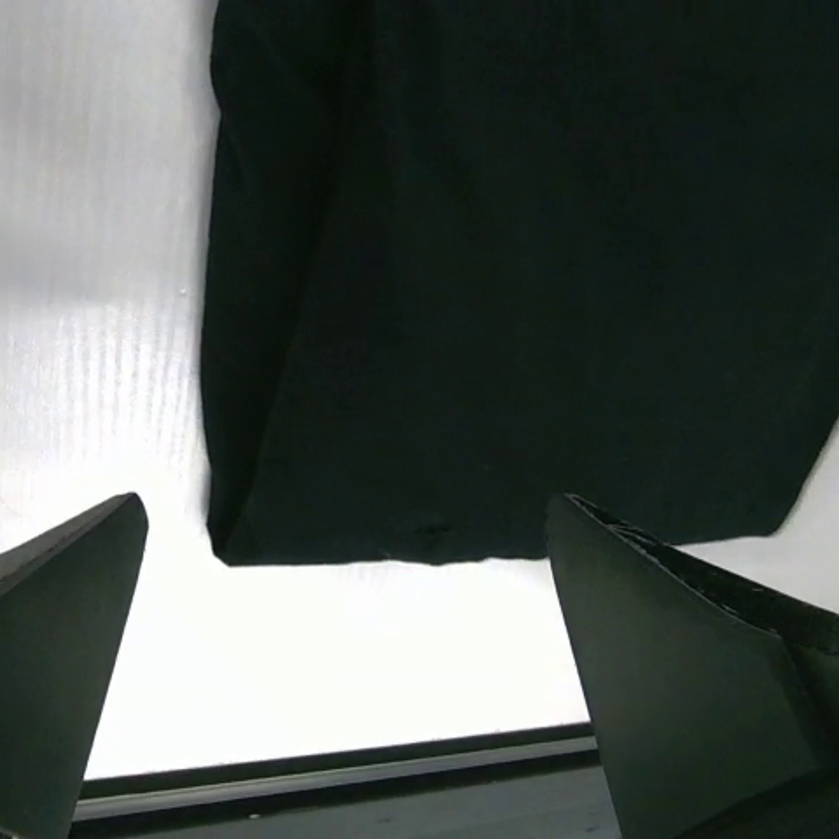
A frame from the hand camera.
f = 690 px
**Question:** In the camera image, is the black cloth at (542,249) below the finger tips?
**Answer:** no

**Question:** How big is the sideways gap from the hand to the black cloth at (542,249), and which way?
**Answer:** 6.4 cm right

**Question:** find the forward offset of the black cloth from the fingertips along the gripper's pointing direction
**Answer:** 10.4 cm

